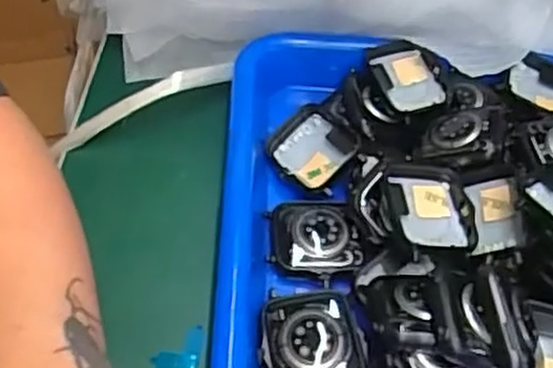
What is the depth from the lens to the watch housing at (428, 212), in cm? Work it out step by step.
Edges: (386, 207), (467, 207)
True span across the view ≈ 3.5 cm
Apparent span = 467 − 386 = 81 px
Focal length ≈ 720 px
Depth = focal length × true span / apparent span = 720 × 3.5 / 81 = 31.1 cm
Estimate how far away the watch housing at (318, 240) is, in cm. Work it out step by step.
Edges: (269, 244), (368, 244)
True span across the view ≈ 4.3 cm
Apparent span = 368 − 269 = 99 px
Depth = focal length × true span / apparent span = 720 × 4.3 / 99 = 31.3 cm
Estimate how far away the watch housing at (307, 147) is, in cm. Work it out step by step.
Edges: (339, 120), (285, 176)
True span across the view ≈ 3.7 cm
Apparent span = √((339 − 285)² + (176 − 120)²) = 78 px
Depth = focal length × true span / apparent span = 720 × 3.7 / 78 = 34.2 cm
